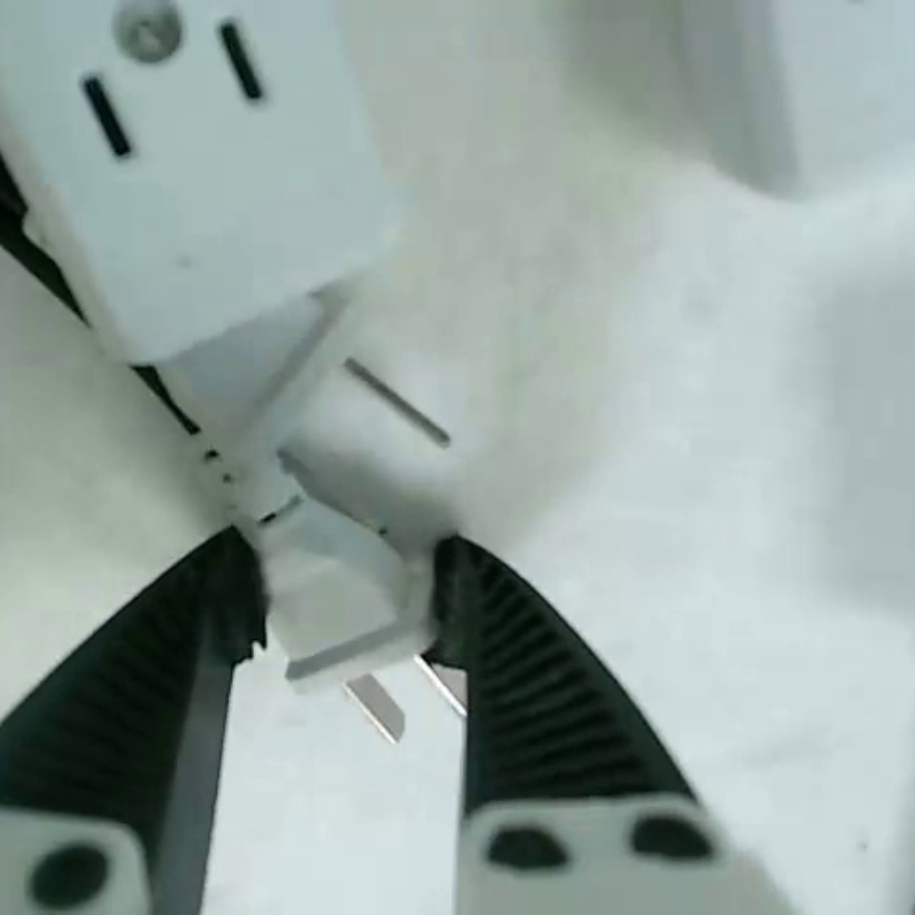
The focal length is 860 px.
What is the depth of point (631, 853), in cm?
7.4
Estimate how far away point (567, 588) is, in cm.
11.6
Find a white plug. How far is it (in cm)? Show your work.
Position in the image: (185, 143)
Opposite edges: (24, 191), (341, 46)
Span in pixels = sqrt((341 - 24)^2 + (191 - 46)^2) = 349 px
Real span: about 2.7 cm
Depth = focal length * real span / span in pixels = 860 * 2.7 / 349 = 6.7 cm
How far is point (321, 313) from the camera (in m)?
0.098
